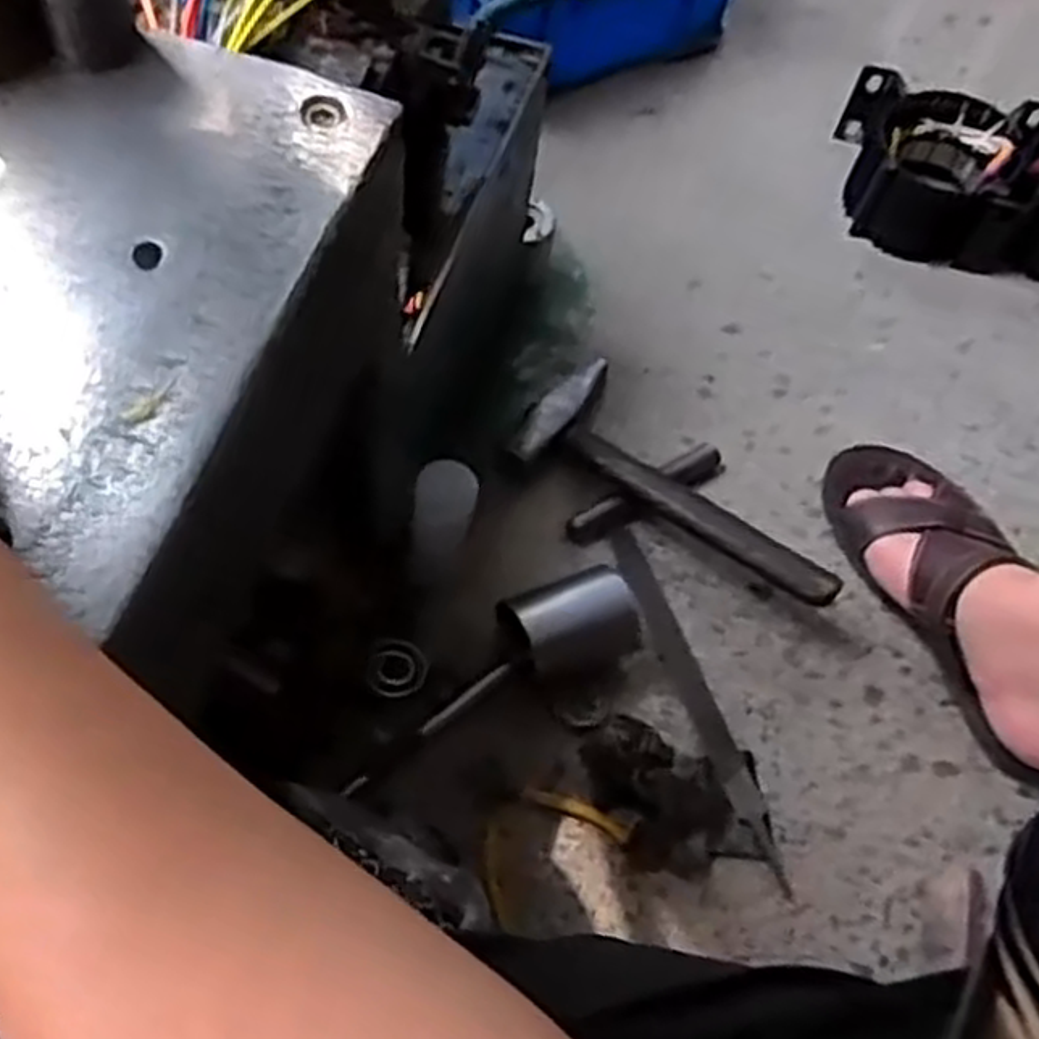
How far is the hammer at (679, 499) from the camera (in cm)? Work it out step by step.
Opposite edges: (520, 426), (841, 584)
True span across the line of sight ≈ 28.4 cm
Span in pixels = sqrt((841 - 520)^2 + (584 - 426)^2) = 358 px
Focal length ≈ 1080 px
Depth = focal length * true span / span in pixels = 1080 * 28.4 / 358 = 85.7 cm
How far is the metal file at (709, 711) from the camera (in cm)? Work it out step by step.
Opposite edges: (612, 530), (792, 893)
True span across the line of sight ≈ 30.2 cm
Span in pixels = sqrt((792 - 612)^2 + (893 - 530)^2) = 405 px
Depth = focal length * true span / span in pixels = 1080 * 30.2 / 405 = 80.5 cm
